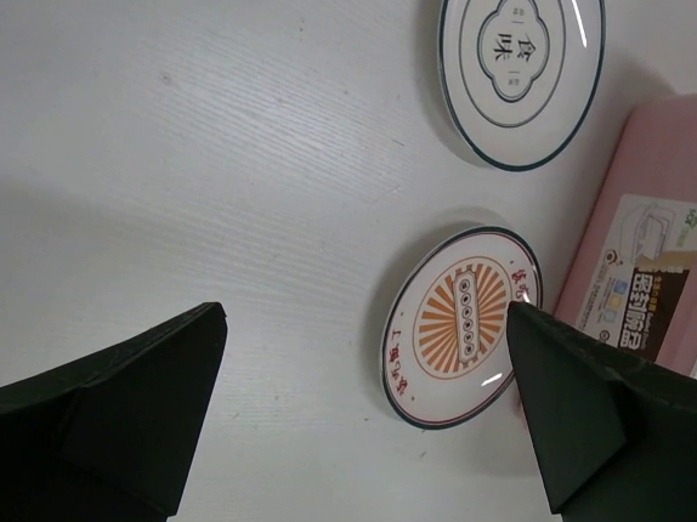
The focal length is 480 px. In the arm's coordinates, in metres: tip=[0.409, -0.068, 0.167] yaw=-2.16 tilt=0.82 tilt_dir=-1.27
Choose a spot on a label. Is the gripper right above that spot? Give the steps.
Label: pixel (657, 234)
Where the gripper would land: (221, 228)
Error right in the image: about 0.347 m
Error up in the image: about -0.039 m
Image right, in the arm's axes = (cos(yaw), sin(yaw)) = (cos(-2.16), sin(-2.16)) = (-0.556, -0.831)
Image up, in the arm's axes = (-sin(yaw), cos(yaw)) = (0.831, -0.556)
Move = error right * image right + error up * image up = 0.347 * (-0.556, -0.831) + (-0.039) * (0.831, -0.556) = (-0.225, -0.267) m
Goal = tip + move = (0.409, -0.068) + (-0.225, -0.267) = (0.184, -0.335) m
Length of the move = sqrt((-0.225)^2 + (-0.267)^2) = 0.349 m
Lined up (within 0.02 m)? 0.349 >= 0.02, so no
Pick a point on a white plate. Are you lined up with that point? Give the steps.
White plate: pixel (446, 366)
Where the gripper would land: (221, 228)
Error right in the image: about 0.178 m
Error up in the image: about -0.146 m
Image right, in the arm's axes = (cos(yaw), sin(yaw)) = (cos(-2.16), sin(-2.16)) = (-0.556, -0.831)
Image up, in the arm's axes = (-sin(yaw), cos(yaw)) = (0.831, -0.556)
Move = error right * image right + error up * image up = 0.178 * (-0.556, -0.831) + (-0.146) * (0.831, -0.556) = (-0.220, -0.067) m
Goal = tip + move = (0.409, -0.068) + (-0.220, -0.067) = (0.189, -0.135) m
Length of the move = sqrt((-0.220)^2 + (-0.067)^2) = 0.230 m
Lined up (within 0.02 m)? 0.230 >= 0.02, so no
